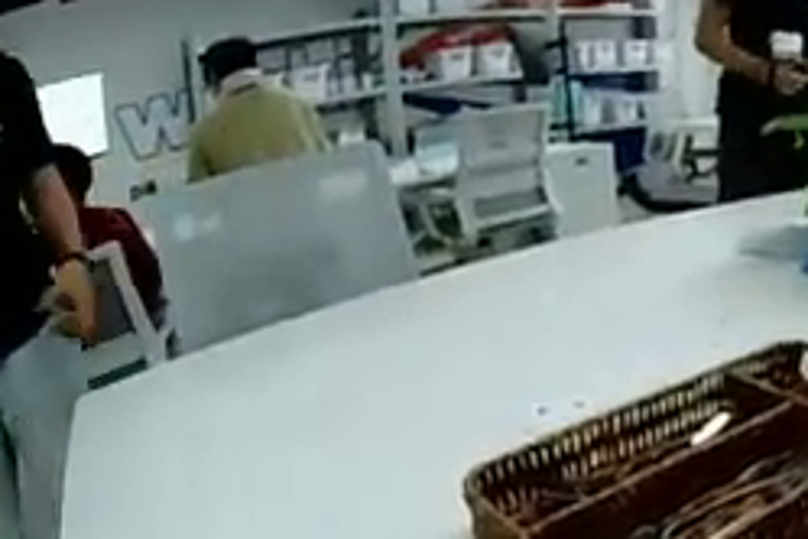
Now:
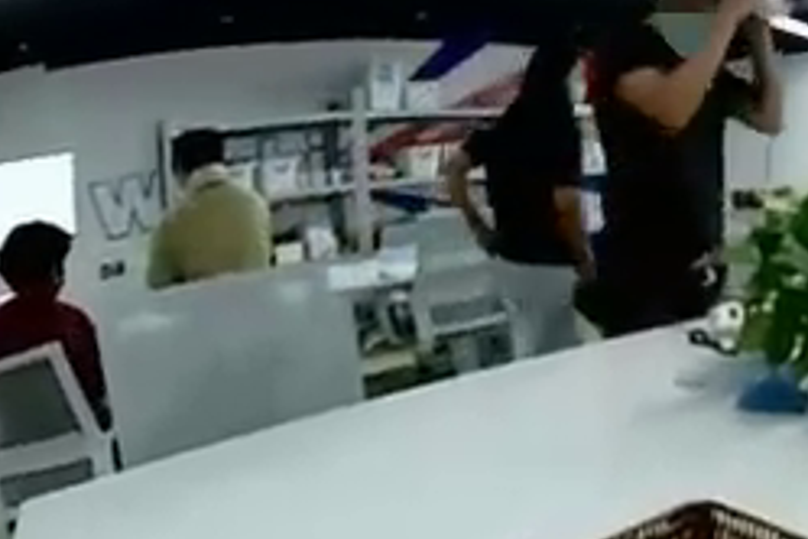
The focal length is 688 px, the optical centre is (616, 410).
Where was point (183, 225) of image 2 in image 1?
[220, 130]
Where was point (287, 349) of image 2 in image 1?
[339, 238]
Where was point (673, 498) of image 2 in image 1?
[761, 340]
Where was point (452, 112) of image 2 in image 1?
[483, 13]
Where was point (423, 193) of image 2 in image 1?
[455, 94]
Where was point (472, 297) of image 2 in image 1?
[514, 190]
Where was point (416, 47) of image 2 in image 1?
out of view
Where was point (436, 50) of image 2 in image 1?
out of view
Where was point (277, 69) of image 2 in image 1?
out of view
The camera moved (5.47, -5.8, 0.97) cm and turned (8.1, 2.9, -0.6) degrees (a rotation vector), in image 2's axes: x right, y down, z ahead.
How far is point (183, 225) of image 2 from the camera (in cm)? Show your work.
Same point in image 1: (220, 130)
Lens distortion: too large to triangulate
Estimated depth ≈ 188.8 cm
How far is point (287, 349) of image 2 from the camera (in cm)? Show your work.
Same point in image 1: (339, 238)
Lens distortion: too large to triangulate
Estimated depth ≈ 109.9 cm
